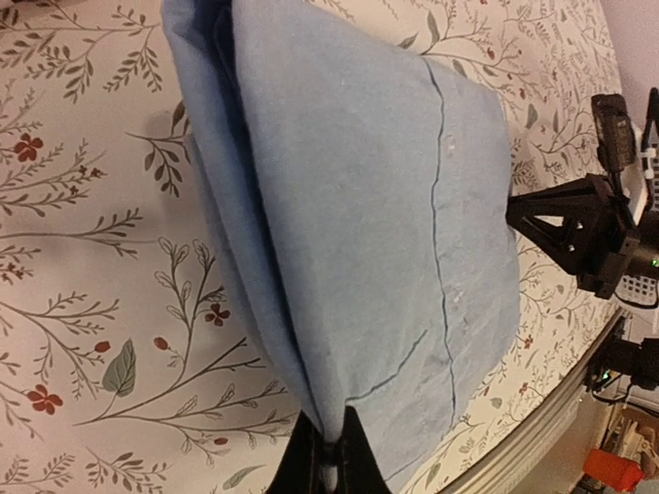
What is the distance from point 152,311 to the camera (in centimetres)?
15.6

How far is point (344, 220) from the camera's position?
0.172 metres

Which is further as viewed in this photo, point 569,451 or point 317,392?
point 569,451

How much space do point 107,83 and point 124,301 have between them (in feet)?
0.345

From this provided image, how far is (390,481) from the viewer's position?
0.783ft

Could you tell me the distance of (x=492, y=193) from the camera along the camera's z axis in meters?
0.254

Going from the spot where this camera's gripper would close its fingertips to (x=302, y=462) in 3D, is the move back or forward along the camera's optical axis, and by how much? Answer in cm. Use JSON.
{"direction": "back", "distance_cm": 2.9}

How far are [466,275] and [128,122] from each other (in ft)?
0.775

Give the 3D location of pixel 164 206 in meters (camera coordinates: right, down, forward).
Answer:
(-0.077, -0.017, 0.154)

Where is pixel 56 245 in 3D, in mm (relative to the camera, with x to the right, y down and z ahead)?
(-126, 2, 130)

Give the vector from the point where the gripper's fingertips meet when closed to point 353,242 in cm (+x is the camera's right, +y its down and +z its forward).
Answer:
(1.4, -5.2, 8.3)

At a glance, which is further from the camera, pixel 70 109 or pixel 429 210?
pixel 429 210

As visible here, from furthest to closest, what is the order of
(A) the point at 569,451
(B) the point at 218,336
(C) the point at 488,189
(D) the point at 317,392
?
(A) the point at 569,451 > (C) the point at 488,189 > (B) the point at 218,336 > (D) the point at 317,392

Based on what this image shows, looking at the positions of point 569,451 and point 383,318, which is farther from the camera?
point 569,451

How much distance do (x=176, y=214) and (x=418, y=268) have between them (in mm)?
143

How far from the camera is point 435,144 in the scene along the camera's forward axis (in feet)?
0.711

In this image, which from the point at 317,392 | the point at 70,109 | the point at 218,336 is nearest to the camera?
the point at 317,392

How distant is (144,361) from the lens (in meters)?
0.155

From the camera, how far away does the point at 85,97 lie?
0.129m

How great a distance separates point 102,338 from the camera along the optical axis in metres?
0.144

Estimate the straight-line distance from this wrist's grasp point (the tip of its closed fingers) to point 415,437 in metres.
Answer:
0.191

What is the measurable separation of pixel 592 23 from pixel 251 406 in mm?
716

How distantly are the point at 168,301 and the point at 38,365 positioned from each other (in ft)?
0.265

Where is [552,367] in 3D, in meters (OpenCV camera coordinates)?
(0.294, 0.163, 0.371)

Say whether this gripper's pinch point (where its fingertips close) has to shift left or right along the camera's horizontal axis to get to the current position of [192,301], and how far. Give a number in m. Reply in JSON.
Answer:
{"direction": "left", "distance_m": 0.067}

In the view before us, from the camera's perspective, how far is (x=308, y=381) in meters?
0.080

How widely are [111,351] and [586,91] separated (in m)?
0.585
